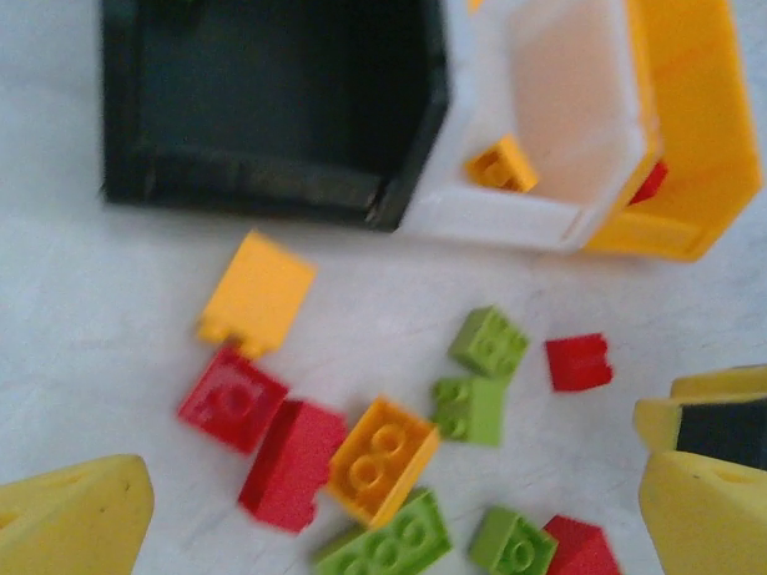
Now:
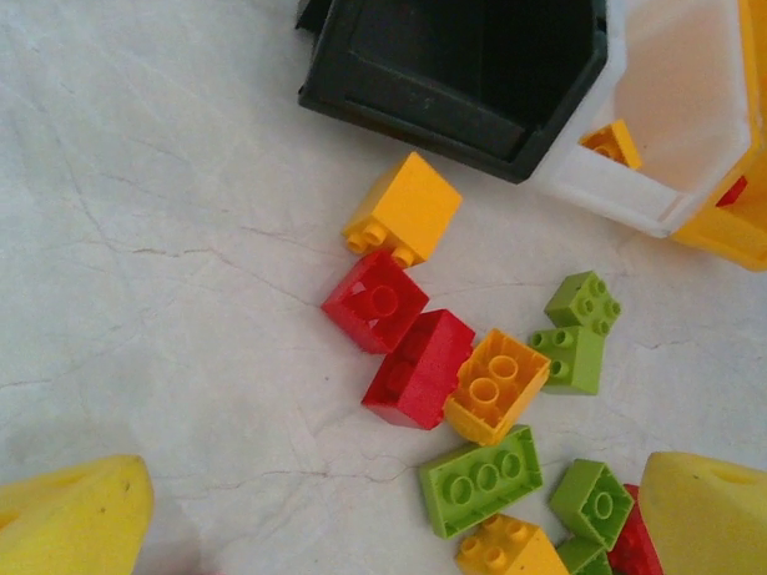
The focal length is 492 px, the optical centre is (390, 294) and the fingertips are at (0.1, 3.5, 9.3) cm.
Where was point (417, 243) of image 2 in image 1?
[266, 331]
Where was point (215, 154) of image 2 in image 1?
[27, 266]
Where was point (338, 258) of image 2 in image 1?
[191, 354]
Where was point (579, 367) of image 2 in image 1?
[477, 420]
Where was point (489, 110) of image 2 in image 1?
[337, 166]
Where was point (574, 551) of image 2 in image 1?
out of view
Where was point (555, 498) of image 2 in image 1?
[476, 548]
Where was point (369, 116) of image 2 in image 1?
[193, 200]
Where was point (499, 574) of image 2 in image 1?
out of view
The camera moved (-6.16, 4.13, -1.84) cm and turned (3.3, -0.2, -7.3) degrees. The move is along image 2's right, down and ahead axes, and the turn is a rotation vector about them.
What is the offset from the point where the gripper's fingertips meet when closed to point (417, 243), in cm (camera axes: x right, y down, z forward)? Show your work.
In image 1: (266, 331)
Lens distortion: small
With the camera's turn undone = (266, 331) rotated by (-3.3, 0.2, 7.3) degrees = (262, 343)
Disparity in x = 262 - 417 = -155 px
Pixels from centre = 262 - 390 = -128 px
Depth = (focal length * move right - pixels from centre * move ahead) / disparity = (492 * (-6.16) - (-128) * (-1.84)) / (-155) = (-3030.72 - 235.52) / (-155) = -3266.24 / (-155) = 21.1 cm
Right of the camera = (x - centre x) * depth / focal length = (417 - 390) * 21.1 / 492 = 1.2 cm
Down from the camera = (y - centre y) * depth / focal length = (243 - 294) * 21.1 / 492 = -2.2 cm
Offset = (right, down, depth) - fingertips = (1.2, -2.2, 21.1) - (0.1, 3.5, 9.3) = (1.1, -5.7, 11.8) cm
Between the fingers? no
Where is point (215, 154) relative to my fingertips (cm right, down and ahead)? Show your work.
In image 1: (27, 266)
Lens distortion: small
With the camera's turn undone = (27, 266) rotated by (-3.3, 0.2, 7.3) degrees = (36, 249)
Disparity in x = 36 - 215 = -179 px
Pixels from centre = 36 - 390 = -354 px
Depth = (focal length * move right - pixels from centre * move ahead) / disparity = (492 * (-6.16) - (-354) * (-1.84)) / (-179) = (-3030.72 - 651.36) / (-179) = -3682.08 / (-179) = 20.6 cm
Right of the camera = (x - centre x) * depth / focal length = (215 - 390) * 20.6 / 492 = -7.3 cm
Down from the camera = (y - centre y) * depth / focal length = (154 - 294) * 20.6 / 492 = -5.9 cm
Offset = (right, down, depth) - fingertips = (-7.3, -5.9, 20.6) - (0.1, 3.5, 9.3) = (-7.4, -9.4, 11.3) cm
Between the fingers? no
